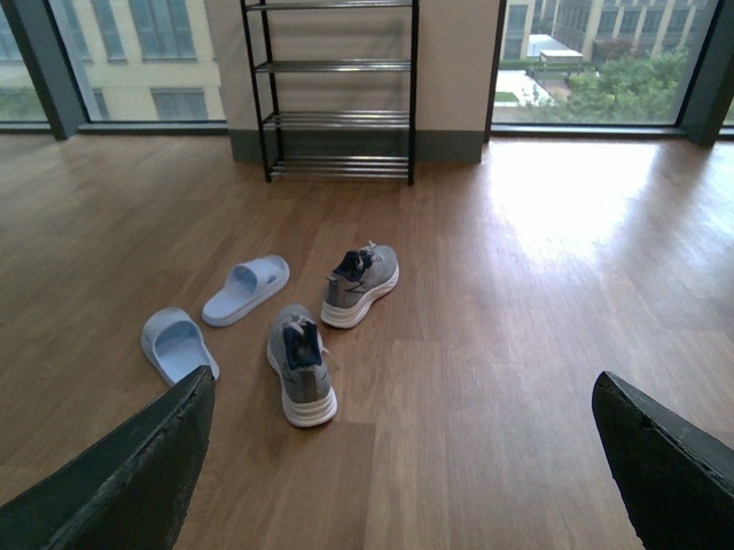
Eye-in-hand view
Q: distance camera the rack
Round it.
A: 65 inches
Q: How far should the jaws open to grab the sneaker @ <368, 272>? Round it.
A: 4 inches
Q: Can you estimate how far the slipper @ <254, 281> is from the rack @ <279, 123>? Round it.
A: 35 inches
